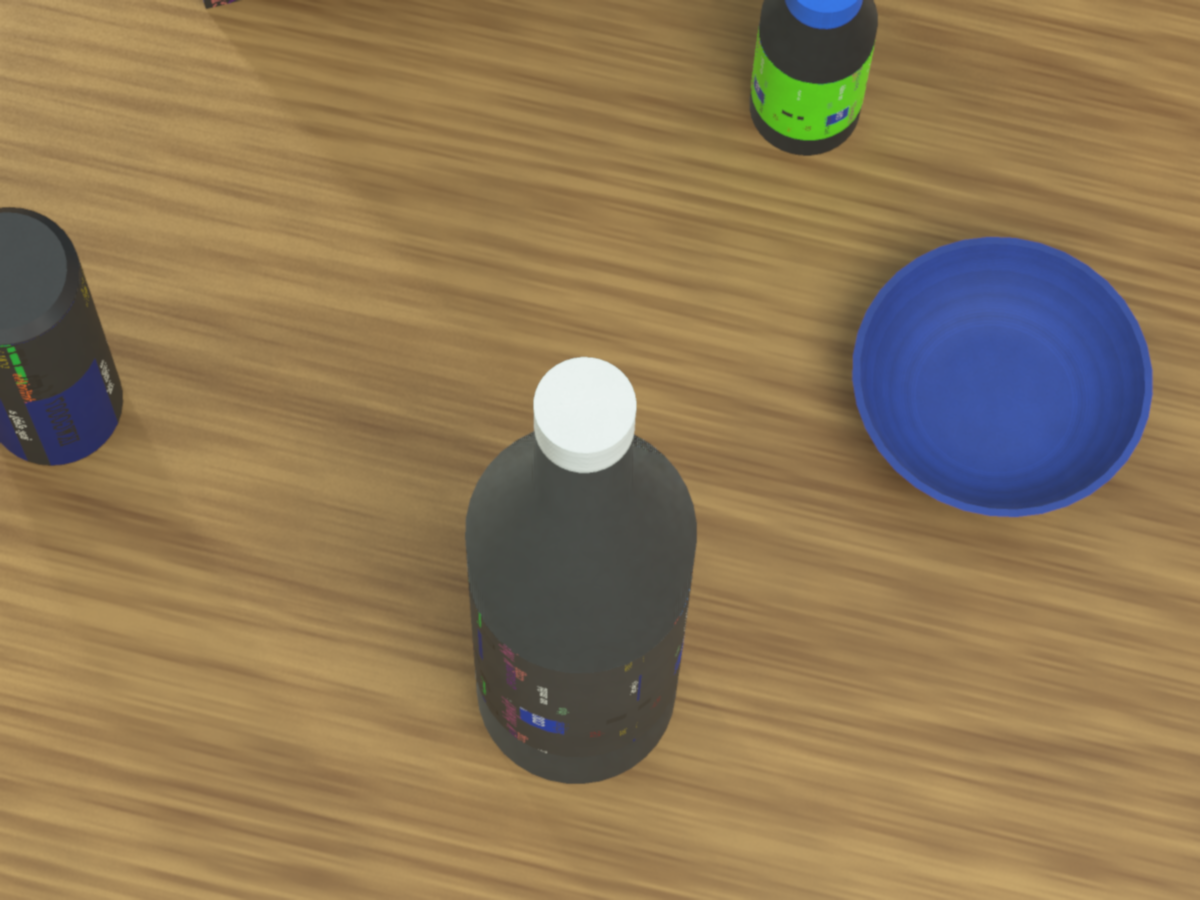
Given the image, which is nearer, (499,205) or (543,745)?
(543,745)

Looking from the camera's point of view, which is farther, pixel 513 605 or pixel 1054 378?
pixel 1054 378

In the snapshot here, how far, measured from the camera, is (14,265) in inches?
45.18

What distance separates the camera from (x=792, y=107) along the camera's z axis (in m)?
1.28

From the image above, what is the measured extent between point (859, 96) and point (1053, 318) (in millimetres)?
117

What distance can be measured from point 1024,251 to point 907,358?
0.06 m

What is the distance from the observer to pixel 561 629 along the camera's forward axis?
3.430 ft

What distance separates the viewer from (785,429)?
4.180ft

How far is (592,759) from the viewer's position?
119.1 cm

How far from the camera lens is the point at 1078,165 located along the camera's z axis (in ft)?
4.32

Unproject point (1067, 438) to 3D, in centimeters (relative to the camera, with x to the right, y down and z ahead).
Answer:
(18.3, -0.4, 126.9)

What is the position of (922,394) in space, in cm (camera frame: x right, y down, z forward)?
(12.7, -2.2, 127.6)

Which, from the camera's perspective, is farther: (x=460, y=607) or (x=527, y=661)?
(x=460, y=607)

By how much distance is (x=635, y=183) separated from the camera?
1309 mm

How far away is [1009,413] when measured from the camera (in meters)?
1.27

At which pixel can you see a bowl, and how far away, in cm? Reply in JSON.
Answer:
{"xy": [1002, 376], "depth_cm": 127.9}

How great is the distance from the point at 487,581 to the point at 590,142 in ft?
1.03

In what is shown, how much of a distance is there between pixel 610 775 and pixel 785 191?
25.3 cm
